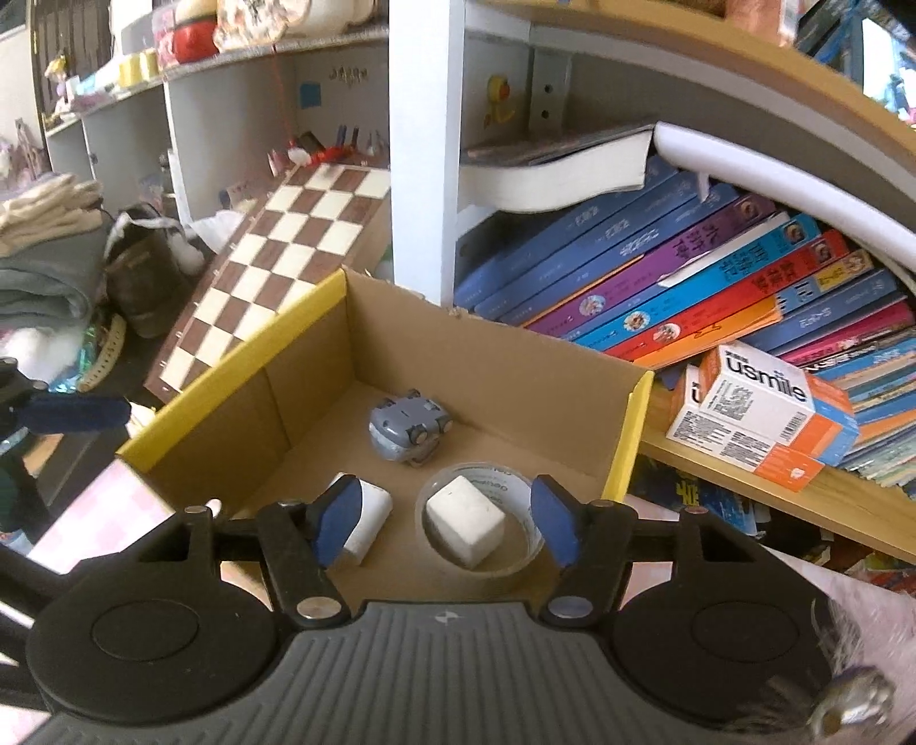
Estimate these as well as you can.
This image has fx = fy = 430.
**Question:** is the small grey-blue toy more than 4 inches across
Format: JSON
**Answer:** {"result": false}

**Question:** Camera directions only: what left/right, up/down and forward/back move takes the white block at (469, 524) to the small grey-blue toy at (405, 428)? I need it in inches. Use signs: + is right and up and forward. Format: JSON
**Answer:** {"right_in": -1.6, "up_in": 1.9, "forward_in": 2.2}

